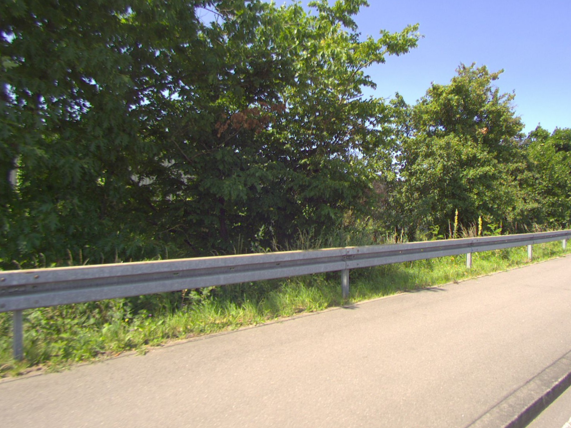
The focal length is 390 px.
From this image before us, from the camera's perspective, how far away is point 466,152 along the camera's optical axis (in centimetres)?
1328

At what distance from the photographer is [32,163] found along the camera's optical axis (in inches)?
185

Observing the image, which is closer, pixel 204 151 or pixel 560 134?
pixel 204 151

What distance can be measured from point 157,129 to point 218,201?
283 cm

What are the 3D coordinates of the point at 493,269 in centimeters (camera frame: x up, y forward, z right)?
(-119, 855, 461)

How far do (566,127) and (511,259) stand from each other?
30.9m

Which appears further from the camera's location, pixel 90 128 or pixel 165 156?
pixel 165 156

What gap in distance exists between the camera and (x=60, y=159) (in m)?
5.13

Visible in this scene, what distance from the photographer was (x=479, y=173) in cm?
1345

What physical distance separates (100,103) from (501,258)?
947cm

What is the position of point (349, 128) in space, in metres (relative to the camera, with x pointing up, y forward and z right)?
(2.29, 10.79, 1.77)

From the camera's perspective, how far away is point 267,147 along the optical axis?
1028 cm

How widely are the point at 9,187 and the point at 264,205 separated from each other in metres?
5.12

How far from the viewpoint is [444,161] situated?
40.9 ft

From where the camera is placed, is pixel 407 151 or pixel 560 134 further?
pixel 560 134

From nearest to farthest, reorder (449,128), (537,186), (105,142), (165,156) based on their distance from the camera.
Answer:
(105,142) < (165,156) < (449,128) < (537,186)

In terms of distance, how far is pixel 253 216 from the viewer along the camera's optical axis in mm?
10657

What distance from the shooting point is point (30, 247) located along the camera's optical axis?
15.2ft

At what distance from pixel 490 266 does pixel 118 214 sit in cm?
826

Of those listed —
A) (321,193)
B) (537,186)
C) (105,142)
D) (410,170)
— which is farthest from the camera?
(537,186)

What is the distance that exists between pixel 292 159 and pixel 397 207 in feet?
16.7

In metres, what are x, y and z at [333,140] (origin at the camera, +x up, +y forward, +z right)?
(1.98, 10.87, 1.34)

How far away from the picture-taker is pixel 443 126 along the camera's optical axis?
1500cm
